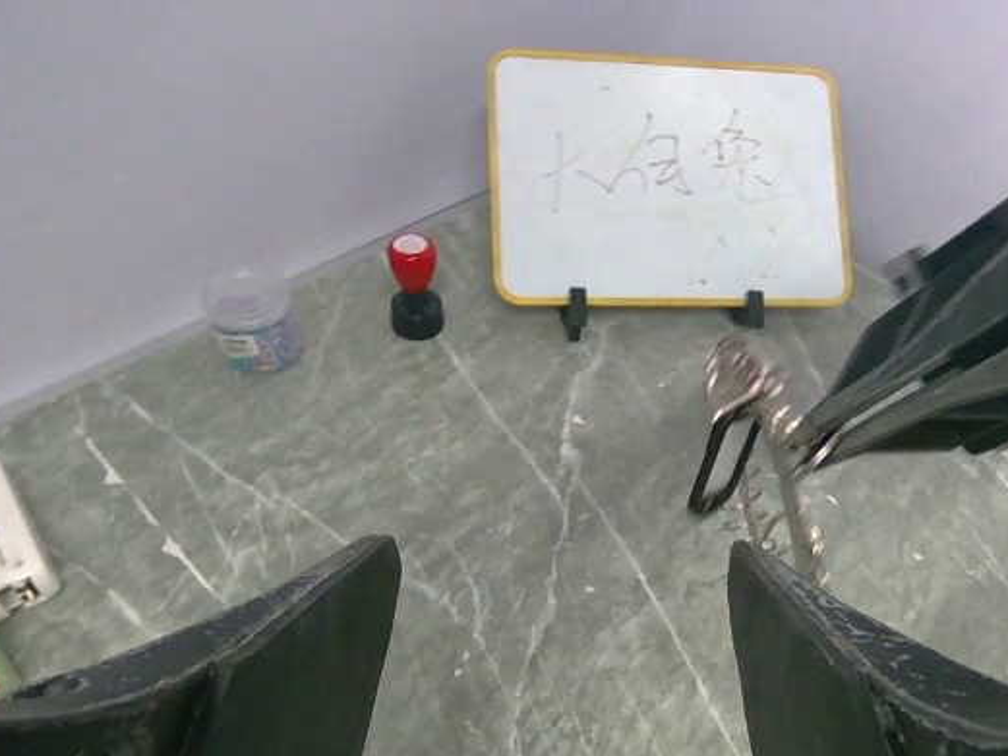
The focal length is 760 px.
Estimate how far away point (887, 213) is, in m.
0.728
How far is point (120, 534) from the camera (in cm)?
45.4
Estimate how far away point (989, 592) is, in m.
0.492
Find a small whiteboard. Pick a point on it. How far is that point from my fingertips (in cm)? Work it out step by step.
Where the fingertips would meet: pixel (598, 564), depth ≈ 14.9 cm
Small whiteboard: pixel (660, 182), depth ≈ 61.8 cm
Forward = object depth − fingertip depth = 61.8 − 14.9 = 46.9 cm
Right of the fingertips ≈ 5.5 cm
Down from the fingertips ≈ -25.3 cm
Straight-line distance = √(forward² + right² + down²) = √(46.9² + 5.5² + (-25.3)²) = 53.6 cm
